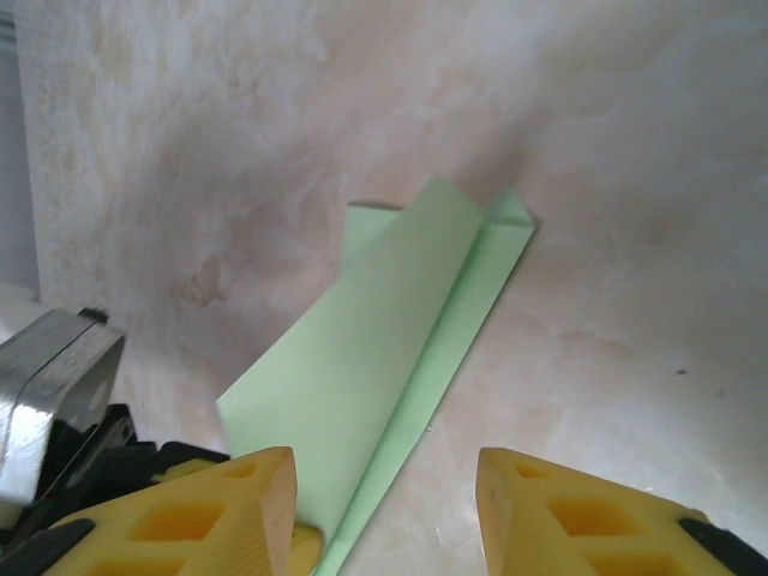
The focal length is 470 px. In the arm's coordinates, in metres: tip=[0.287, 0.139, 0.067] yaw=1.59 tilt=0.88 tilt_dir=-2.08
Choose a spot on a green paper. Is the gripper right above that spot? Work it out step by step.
Green paper: at (508, 228)
Going straight down, the gripper lands at: (532, 410)
Error right in the image ≈ -0.007 m
Error up in the image ≈ 0.051 m
Image right, in the arm's axes = (cos(yaw), sin(yaw)) = (cos(1.59), sin(1.59)) = (-0.019, 1.000)
Image up, in the arm's axes = (-sin(yaw), cos(yaw)) = (-1.000, -0.019)
Move = error right × image right + error up × image up = -0.007 × (-0.019, 1.000) + 0.051 × (-1.000, -0.019) = (-0.051, -0.008) m
Goal = tip + move = (0.287, 0.139) + (-0.051, -0.008) = (0.236, 0.131) m
Length of the move = √((-0.051)² + (-0.008)²) = 0.052 m
Lined up (within 0.02 m)? 0.052 ≥ 0.02, so no
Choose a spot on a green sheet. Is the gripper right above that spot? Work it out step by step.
Green sheet: at (375, 353)
Going straight down, the gripper lands at: (532, 410)
Error right in the image ≈ -0.041 m
Error up in the image ≈ 0.014 m
Image right, in the arm's axes = (cos(yaw), sin(yaw)) = (cos(1.59), sin(1.59)) = (-0.019, 1.000)
Image up, in the arm's axes = (-sin(yaw), cos(yaw)) = (-1.000, -0.019)
Move = error right × image right + error up × image up = -0.041 × (-0.019, 1.000) + 0.014 × (-1.000, -0.019) = (-0.013, -0.041) m
Goal = tip + move = (0.287, 0.139) + (-0.013, -0.041) = (0.274, 0.098) m
Length of the move = √((-0.013)² + (-0.041)²) = 0.043 m
Lined up (within 0.02 m)? 0.043 ≥ 0.02, so no
